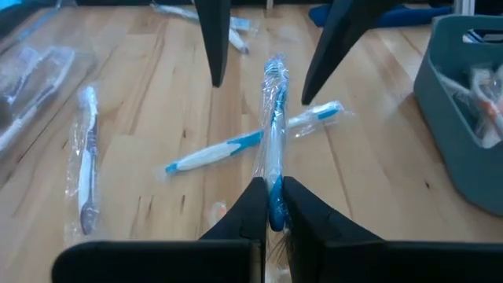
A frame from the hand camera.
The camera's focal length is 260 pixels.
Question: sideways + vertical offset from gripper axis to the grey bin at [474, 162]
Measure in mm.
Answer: 162 mm right and 25 mm down.

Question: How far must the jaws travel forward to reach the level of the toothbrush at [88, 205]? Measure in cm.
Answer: ~7.5 cm.

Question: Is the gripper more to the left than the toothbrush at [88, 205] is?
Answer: No.

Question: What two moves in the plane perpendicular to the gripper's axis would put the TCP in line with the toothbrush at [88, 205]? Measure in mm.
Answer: 142 mm left and 60 mm down.

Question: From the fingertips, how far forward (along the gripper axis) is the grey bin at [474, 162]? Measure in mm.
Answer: ~83 mm.

